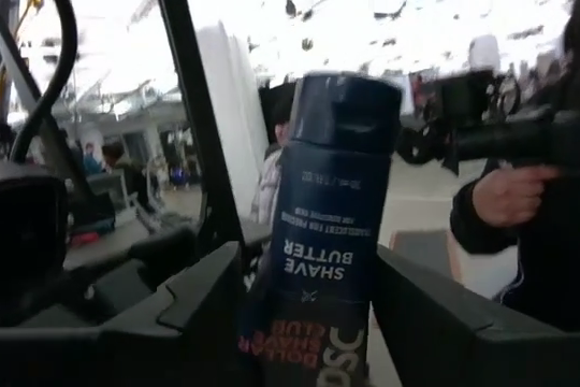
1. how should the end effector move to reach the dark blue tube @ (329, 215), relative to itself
right by 0.005 m, then up by 0.020 m, then back by 0.013 m
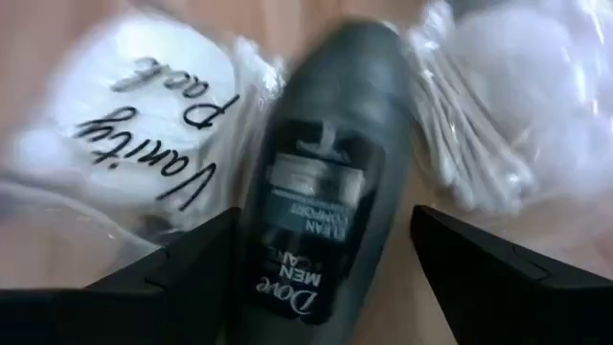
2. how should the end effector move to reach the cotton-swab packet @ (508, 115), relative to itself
right by 0.065 m, then up by 0.035 m, then forward by 0.019 m
